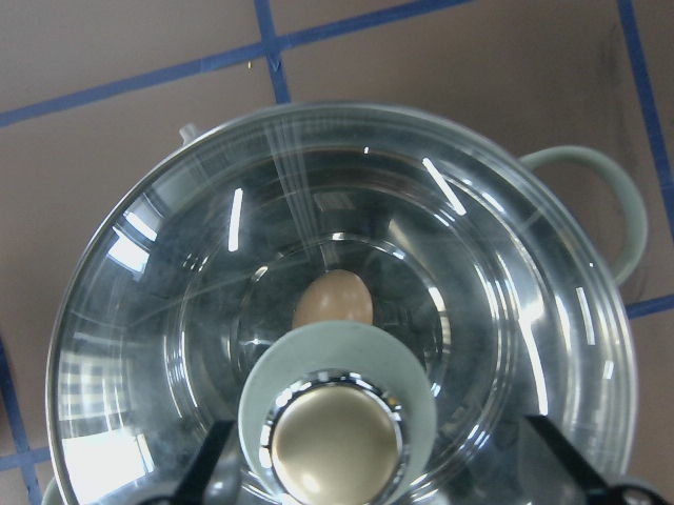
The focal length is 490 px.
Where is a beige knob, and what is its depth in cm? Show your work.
Pixel: (335, 451)
Edges: (272, 445), (398, 445)
Apparent size = 398 - 272 = 126 px
True size ≈ 3.8 cm
Distance from the camera = focal length * true size / apparent size = 490 * 3.8 / 126 = 14.8 cm
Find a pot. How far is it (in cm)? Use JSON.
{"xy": [486, 281], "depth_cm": 25.0}
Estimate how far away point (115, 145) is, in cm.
33.8
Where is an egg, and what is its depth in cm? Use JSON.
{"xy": [338, 297], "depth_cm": 26.4}
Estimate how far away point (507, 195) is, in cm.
21.0
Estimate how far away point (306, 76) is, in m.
0.33
